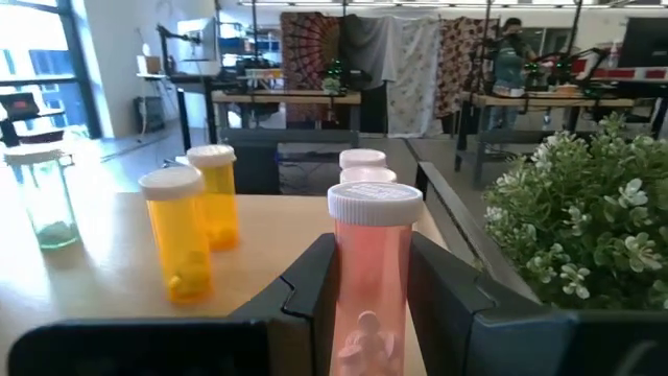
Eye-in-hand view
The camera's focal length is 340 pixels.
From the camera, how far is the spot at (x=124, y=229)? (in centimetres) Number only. 24.3
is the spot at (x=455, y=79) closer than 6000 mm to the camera Yep.
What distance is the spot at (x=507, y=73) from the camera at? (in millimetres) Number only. 3474
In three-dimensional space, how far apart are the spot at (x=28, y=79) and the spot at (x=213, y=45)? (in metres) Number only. 2.376
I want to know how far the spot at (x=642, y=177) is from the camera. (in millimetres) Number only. 220
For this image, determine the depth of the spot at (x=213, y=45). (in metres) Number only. 3.189
